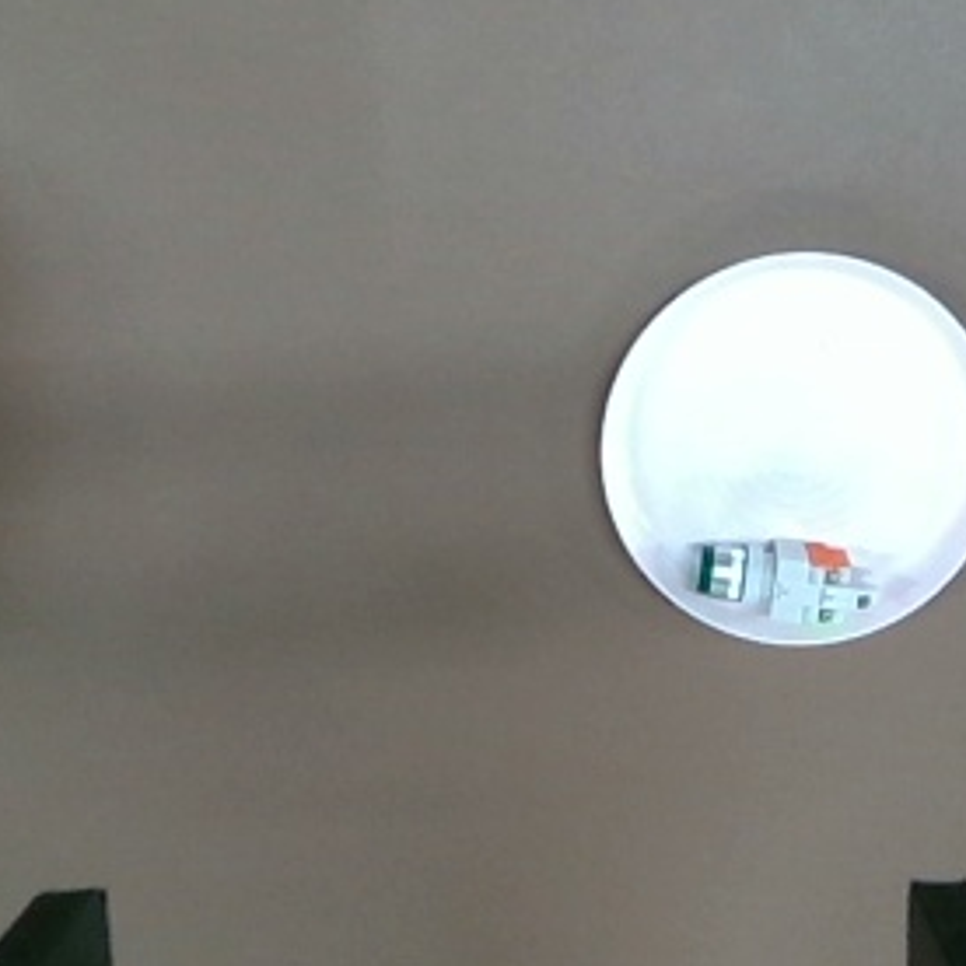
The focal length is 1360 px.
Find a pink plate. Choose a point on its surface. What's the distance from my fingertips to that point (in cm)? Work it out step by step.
Where the fingertips would meet: at (510, 911), depth: about 16.4 cm
Pink plate: at (817, 358), depth: about 62.6 cm
Forward = object depth - fingertip depth = 62.6 - 16.4 = 46.2 cm
Right of the fingertips: about 11.1 cm
Down from the fingertips: about -8.7 cm
Distance = sqrt(forward^2 + right^2 + down^2) = sqrt(46.2^2 + 11.1^2 + (-8.7)^2) = 48.3 cm
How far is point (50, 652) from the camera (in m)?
0.67
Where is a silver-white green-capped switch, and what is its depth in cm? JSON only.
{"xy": [785, 579], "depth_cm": 61.7}
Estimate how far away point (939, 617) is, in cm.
65.2
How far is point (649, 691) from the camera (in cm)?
66.4
